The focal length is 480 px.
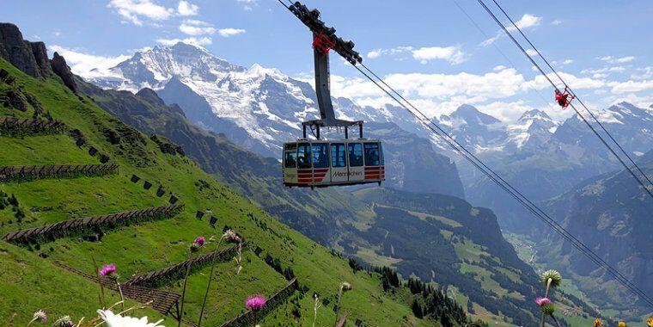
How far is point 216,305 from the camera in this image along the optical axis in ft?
244

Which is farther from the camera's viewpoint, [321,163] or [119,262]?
[119,262]

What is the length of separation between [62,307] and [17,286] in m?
3.70

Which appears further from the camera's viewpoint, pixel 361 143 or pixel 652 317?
pixel 361 143

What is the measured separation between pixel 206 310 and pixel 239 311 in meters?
5.17

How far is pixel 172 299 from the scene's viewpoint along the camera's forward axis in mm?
51594

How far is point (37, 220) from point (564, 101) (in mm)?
72054

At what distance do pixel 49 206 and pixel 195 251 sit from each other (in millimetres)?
83128

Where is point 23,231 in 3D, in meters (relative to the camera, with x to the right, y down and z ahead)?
(-39.30, 8.86, 62.50)

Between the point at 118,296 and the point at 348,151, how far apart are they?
1091 inches

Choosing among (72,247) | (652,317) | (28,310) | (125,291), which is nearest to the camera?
(652,317)

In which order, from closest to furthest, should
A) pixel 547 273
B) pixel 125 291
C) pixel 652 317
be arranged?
pixel 652 317
pixel 547 273
pixel 125 291

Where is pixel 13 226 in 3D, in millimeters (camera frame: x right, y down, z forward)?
(-43162, 8704, 66375)

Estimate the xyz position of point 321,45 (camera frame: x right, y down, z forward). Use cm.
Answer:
(-33, -819, 3338)

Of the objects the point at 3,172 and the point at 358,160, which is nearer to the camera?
the point at 358,160

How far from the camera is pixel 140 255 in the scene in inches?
3125

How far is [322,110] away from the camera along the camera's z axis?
120 ft

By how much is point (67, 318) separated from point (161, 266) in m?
77.7

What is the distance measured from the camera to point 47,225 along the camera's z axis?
70.1m

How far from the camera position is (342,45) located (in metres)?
34.6

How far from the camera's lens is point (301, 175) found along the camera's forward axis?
1414 inches

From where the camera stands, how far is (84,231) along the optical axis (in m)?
74.9

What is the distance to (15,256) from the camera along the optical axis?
1697 inches
